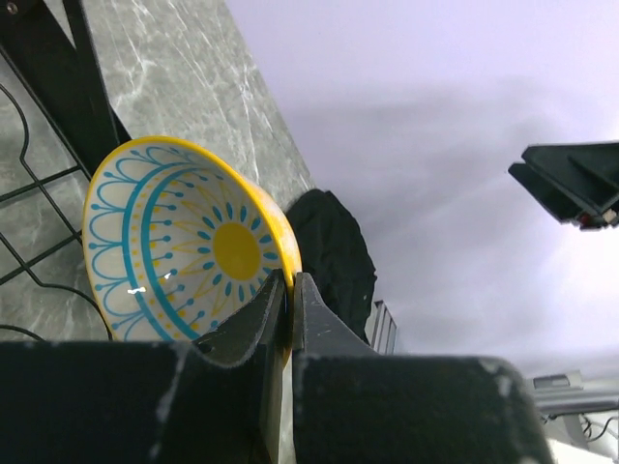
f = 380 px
far object the bowl located at (174, 237) vs the spot at pixel (523, 346) ... The spot at pixel (523, 346).
far object the spot at pixel (593, 154) vs the spot at pixel (555, 189) ... The spot at pixel (555, 189).
far object the spot at pixel (212, 103) vs the spot at pixel (61, 257) ... The spot at pixel (212, 103).
3D distance between the spot at pixel (593, 154) and the bowl located at (174, 237) ... 0.34 meters.
